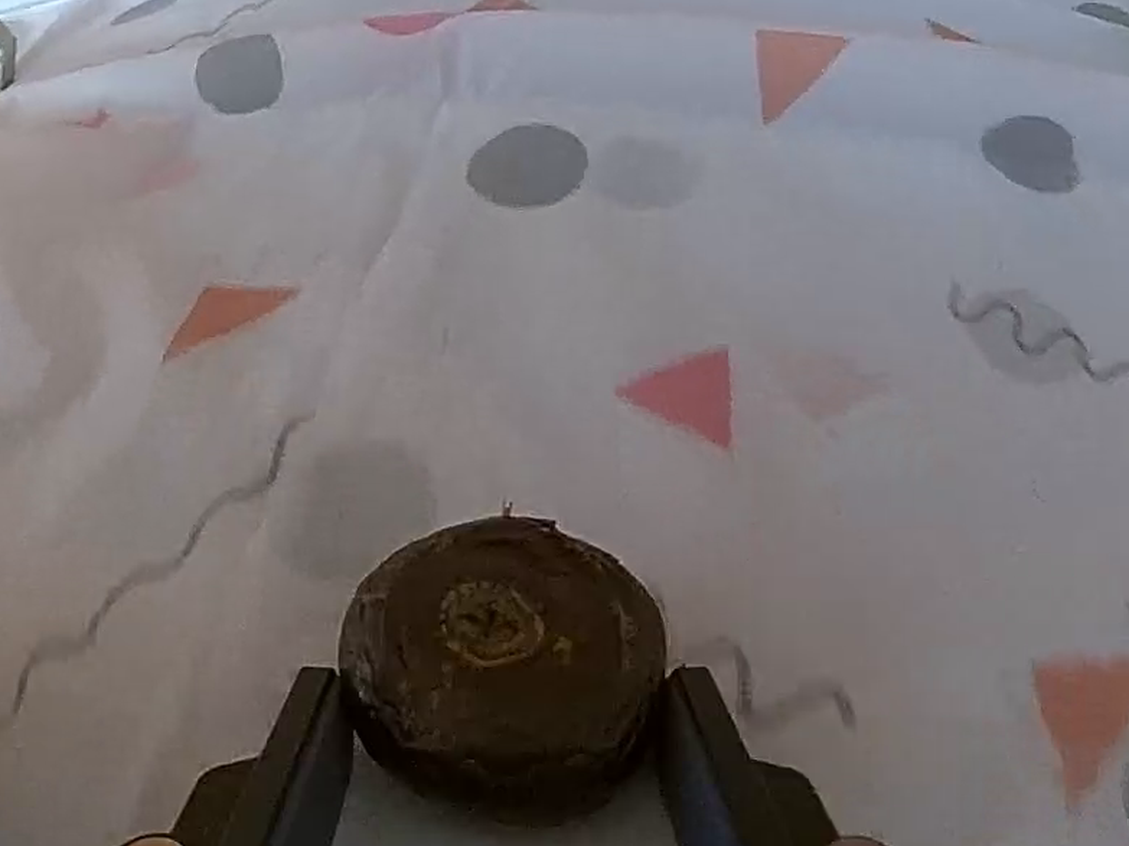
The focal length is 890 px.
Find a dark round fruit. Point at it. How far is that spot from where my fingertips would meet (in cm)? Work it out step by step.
Where the fingertips would meet: pixel (508, 698), depth ≈ 12.9 cm
Dark round fruit: pixel (501, 653), depth ≈ 10.8 cm
Ahead = object depth − fingertip depth = 10.8 − 12.9 = -2.1 cm
Right of the fingertips ≈ -0.1 cm
Down from the fingertips ≈ -1.2 cm
Straight-line distance = √(ahead² + right² + down²) = √((-2.1)² + (-0.1)² + (-1.2)²) = 2.4 cm
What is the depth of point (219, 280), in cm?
20.1
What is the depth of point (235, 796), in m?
0.091
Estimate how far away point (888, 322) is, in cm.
17.4
